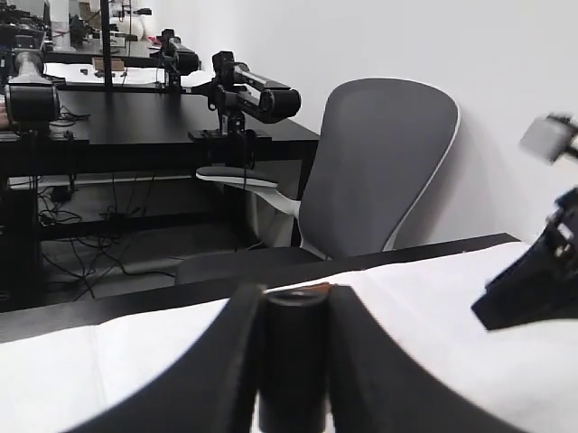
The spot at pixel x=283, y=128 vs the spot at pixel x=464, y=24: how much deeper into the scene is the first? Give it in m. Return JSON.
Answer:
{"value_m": 0.63}
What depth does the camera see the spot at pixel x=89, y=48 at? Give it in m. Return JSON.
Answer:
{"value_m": 2.70}
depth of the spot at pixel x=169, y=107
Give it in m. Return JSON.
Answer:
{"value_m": 1.75}
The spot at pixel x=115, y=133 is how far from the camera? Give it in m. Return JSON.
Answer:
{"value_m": 1.32}
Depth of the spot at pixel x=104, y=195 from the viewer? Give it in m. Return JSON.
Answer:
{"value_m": 2.47}
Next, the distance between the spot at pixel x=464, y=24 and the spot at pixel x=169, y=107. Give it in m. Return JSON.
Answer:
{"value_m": 1.16}
